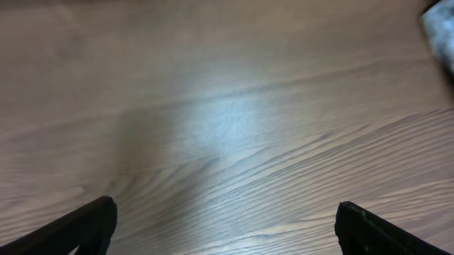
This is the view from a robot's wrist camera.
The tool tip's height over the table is 9.5 inches.
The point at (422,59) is 0.0 inches above the table.
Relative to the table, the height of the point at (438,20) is 1.0 inches.
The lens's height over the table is 13.3 inches.
